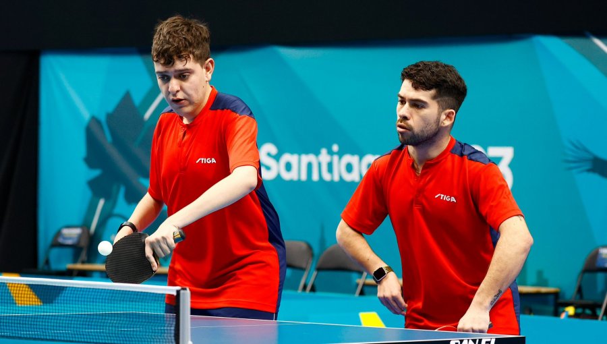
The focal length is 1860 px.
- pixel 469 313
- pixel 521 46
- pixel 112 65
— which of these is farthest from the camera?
pixel 112 65

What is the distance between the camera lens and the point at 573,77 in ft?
53.2

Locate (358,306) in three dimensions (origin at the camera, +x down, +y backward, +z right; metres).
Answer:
(0.97, -13.40, 0.40)

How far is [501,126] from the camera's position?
55.4 ft

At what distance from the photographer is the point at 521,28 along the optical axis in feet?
54.3

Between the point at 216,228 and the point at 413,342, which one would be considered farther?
the point at 216,228

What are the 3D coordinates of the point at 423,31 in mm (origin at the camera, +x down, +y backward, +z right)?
(-1308, -17328, 1119)

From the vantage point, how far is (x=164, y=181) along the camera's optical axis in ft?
25.2

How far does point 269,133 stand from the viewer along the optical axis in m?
18.9

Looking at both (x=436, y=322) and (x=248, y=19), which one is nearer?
(x=436, y=322)

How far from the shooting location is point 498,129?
16891 millimetres

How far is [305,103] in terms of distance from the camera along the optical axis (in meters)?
18.6

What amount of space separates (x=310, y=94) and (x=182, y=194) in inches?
439

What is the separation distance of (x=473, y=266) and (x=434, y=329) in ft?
1.05

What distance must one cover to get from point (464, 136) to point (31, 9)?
20.5 ft

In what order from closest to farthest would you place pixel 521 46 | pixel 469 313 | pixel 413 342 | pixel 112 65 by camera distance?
pixel 413 342 → pixel 469 313 → pixel 521 46 → pixel 112 65

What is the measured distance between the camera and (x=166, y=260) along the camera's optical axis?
19.9 m

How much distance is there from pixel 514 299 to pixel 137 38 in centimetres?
1297

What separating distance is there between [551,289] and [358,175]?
8.88ft

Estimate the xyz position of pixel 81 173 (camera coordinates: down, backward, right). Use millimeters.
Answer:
(19, -21281, -2530)

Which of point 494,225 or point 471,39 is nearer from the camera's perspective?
point 494,225

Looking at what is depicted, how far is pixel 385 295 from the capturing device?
24.4 feet

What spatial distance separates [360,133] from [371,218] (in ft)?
33.4
